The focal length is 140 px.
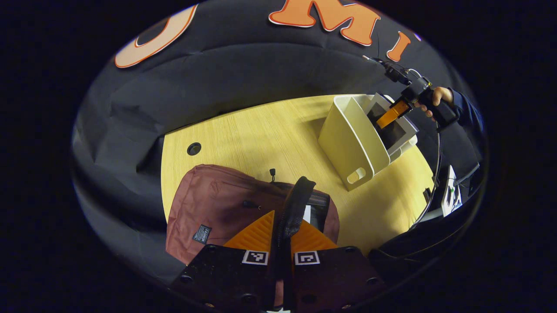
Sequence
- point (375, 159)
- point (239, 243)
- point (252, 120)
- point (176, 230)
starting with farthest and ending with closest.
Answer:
point (252, 120)
point (375, 159)
point (176, 230)
point (239, 243)

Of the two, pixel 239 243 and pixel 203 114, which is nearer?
pixel 239 243

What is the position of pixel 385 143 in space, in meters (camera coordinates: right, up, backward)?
(0.305, 0.052, -0.309)

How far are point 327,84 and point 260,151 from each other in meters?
0.431

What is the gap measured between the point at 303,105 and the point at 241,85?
0.306 metres

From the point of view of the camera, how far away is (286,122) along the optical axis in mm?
511

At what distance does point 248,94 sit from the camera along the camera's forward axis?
0.423 metres

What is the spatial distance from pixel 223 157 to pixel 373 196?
0.521m

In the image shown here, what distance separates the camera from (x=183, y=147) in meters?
0.434

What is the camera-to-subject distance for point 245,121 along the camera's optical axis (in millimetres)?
501

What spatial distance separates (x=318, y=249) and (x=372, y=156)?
37.2 centimetres

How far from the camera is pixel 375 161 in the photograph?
0.332m

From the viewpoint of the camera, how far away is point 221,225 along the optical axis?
0.248 meters

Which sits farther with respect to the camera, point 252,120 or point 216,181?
point 252,120

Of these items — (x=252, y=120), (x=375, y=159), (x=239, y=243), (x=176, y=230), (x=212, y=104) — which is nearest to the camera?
(x=239, y=243)

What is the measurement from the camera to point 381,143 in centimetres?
29.5

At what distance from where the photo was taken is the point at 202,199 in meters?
0.257

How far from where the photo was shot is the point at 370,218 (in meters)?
0.337

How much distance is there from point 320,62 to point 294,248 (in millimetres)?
532

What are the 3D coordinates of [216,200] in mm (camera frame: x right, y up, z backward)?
(-132, -100, -266)

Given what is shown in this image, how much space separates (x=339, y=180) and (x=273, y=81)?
0.422 meters

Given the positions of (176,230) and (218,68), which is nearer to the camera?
(176,230)

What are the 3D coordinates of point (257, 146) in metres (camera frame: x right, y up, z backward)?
(-0.068, 0.048, -0.450)
